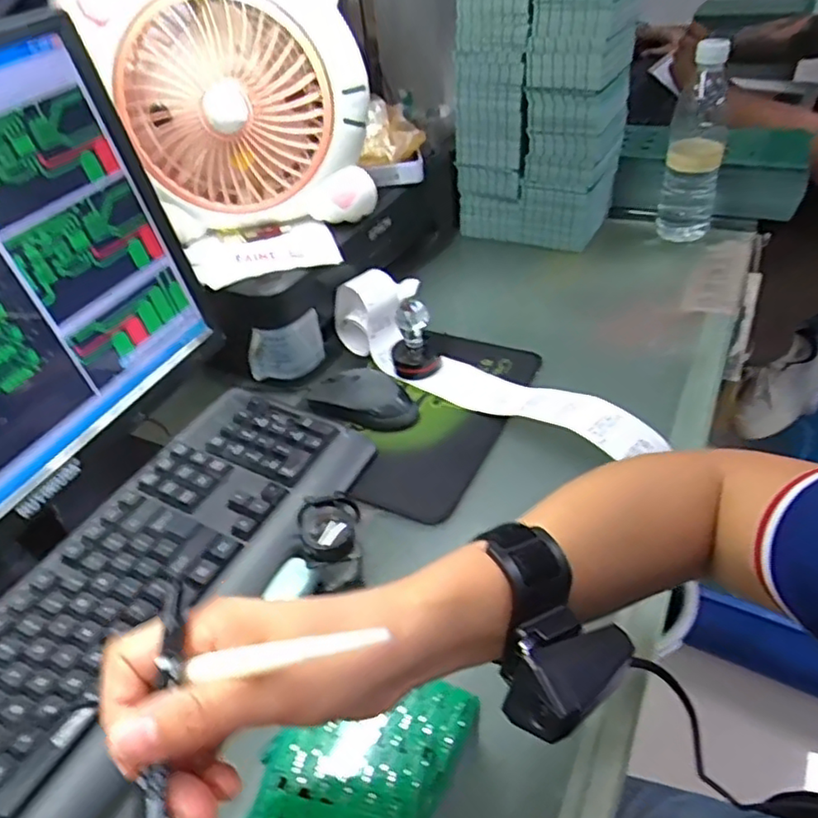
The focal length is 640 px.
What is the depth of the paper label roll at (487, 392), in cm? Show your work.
Edges: (342, 284), (621, 459)
Actual size ~ 31.9 cm
Size in pixels = sqrt((621 - 342)**2 + (459 - 284)**2) = 329 px
Distance = focal length * actual size / size in pixels = 640 * 31.9 / 329 = 62.1 cm
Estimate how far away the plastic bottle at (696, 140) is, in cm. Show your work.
Edges: (714, 38), (680, 243)
Actual size ~ 24.9 cm
Size in pixels = sqrt((714 - 680)**2 + (243 - 38)**2) = 208 px
Distance = focal length * actual size / size in pixels = 640 * 24.9 / 208 = 76.6 cm
